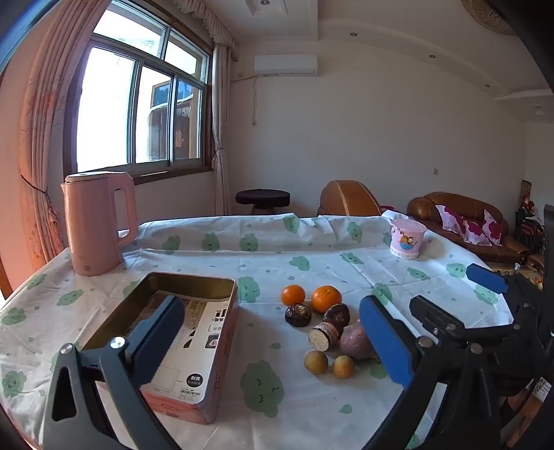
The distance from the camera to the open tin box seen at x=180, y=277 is 0.3 meters.
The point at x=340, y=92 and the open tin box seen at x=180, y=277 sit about 2.7 meters from each other.
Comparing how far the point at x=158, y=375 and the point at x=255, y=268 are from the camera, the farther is the point at x=255, y=268.
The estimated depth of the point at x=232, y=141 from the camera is 2.5 meters.
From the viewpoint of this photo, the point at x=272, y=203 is 2.1 meters away.
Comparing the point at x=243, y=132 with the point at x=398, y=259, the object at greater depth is the point at x=243, y=132.
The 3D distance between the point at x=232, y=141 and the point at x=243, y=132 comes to 0.2 meters.
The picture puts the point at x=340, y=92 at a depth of 2.1 meters.
